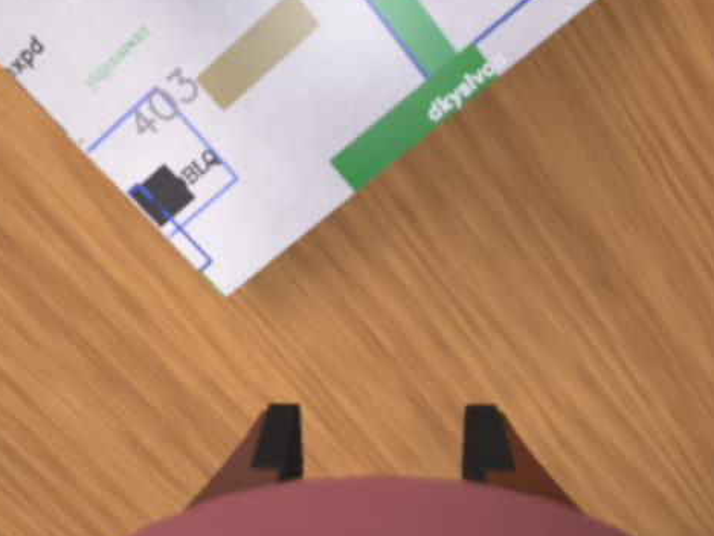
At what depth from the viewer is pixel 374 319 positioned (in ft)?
0.552

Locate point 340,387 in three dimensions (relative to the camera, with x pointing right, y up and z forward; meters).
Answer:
(-0.004, -0.032, 0.175)

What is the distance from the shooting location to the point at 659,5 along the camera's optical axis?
14.1 cm

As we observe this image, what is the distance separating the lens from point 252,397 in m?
0.177

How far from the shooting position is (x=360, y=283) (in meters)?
0.165

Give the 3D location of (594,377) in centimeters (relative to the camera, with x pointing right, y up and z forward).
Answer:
(6.4, -3.0, 17.2)

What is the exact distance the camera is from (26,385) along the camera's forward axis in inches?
7.01

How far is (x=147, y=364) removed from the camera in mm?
175

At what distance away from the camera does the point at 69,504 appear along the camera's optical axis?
0.191m

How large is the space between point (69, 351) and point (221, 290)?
0.179 ft

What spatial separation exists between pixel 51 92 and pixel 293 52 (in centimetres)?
5.2

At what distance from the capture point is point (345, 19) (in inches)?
5.09

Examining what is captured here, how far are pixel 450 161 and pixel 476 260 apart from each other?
26 millimetres

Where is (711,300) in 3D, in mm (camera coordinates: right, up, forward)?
(92, -8, 164)

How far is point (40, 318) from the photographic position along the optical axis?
171 millimetres

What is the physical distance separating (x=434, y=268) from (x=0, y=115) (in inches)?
4.35
